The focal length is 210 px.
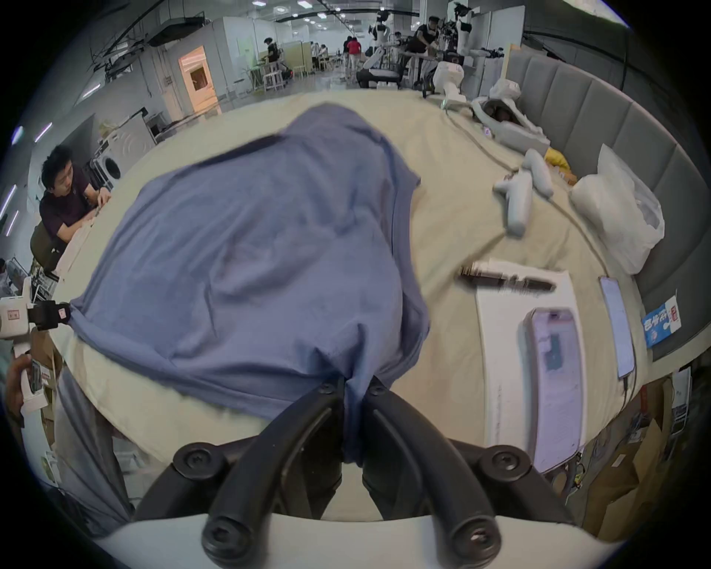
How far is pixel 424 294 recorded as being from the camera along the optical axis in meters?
0.183

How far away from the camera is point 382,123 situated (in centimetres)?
38.5

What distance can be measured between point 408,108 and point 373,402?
70.7 centimetres

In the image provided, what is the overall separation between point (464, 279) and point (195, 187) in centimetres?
45.9

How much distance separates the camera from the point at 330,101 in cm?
52.6

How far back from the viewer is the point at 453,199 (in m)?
0.247

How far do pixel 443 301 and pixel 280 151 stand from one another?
374mm

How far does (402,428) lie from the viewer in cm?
6.1

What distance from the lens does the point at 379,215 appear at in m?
0.212

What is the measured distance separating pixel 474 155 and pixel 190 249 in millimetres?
504

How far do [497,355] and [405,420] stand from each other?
137 mm

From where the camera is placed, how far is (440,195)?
0.822 feet

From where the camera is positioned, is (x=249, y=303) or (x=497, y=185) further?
(x=497, y=185)

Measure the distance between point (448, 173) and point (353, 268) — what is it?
0.239 meters

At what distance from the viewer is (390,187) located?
24.5cm

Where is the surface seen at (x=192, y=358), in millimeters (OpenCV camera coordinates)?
(-152, 68, 149)

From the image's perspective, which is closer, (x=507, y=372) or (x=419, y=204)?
(x=507, y=372)

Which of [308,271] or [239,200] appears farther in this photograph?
[239,200]

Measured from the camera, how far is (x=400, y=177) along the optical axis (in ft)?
0.829

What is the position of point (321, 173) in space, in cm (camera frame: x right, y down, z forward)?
(-4.9, -16.1, 27.4)

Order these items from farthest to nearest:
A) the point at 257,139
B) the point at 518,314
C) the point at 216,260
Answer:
the point at 257,139, the point at 216,260, the point at 518,314

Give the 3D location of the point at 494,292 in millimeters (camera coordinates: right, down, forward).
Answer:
(138, 8, 180)

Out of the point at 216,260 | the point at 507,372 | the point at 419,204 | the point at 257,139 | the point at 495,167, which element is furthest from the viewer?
the point at 257,139
